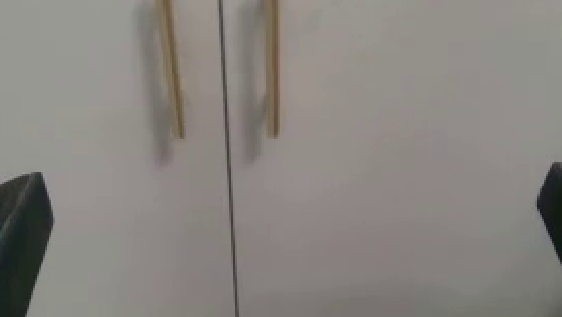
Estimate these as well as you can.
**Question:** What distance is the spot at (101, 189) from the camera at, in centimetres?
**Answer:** 62.1

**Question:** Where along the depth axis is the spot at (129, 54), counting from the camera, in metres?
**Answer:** 0.541

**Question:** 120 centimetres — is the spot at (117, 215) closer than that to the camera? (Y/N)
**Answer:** Y.

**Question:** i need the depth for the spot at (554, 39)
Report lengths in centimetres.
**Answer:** 55.6

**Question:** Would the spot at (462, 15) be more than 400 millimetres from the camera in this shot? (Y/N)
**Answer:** Y.

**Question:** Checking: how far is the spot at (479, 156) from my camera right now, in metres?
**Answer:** 0.623

